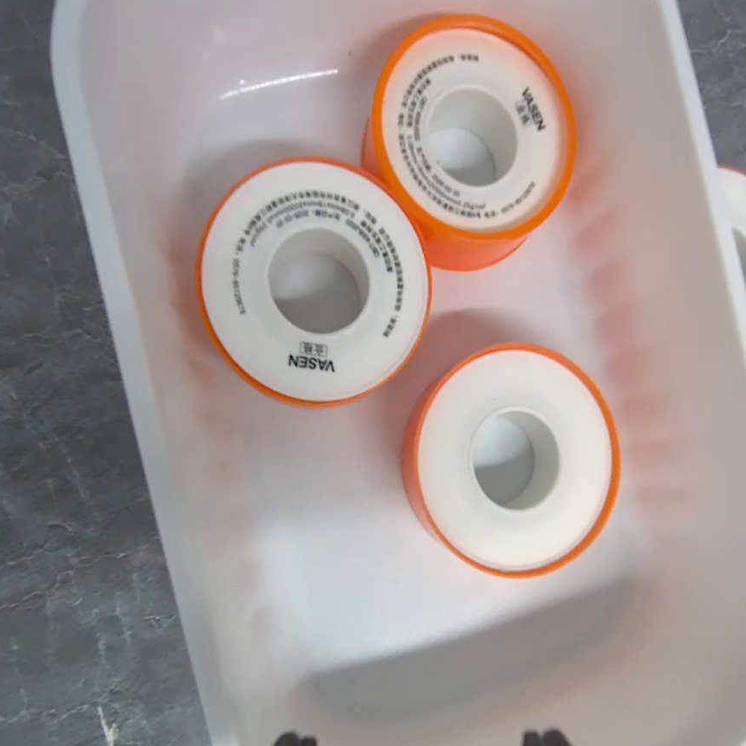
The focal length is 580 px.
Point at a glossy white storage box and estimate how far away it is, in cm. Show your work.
Position in the image: (230, 17)
Edge pixels: (139, 443), (744, 301)
Span in pixels = √((744 − 139)² + (443 − 301)²) = 621 px
Real span ≈ 16.2 cm
Depth = focal length × real span ÷ span in pixels = 580 × 16.2 ÷ 621 = 15.1 cm
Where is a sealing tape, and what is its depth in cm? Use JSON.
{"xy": [471, 135], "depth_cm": 20.1}
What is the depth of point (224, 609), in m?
0.15
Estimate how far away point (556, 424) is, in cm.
19.4
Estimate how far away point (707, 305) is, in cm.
17.0
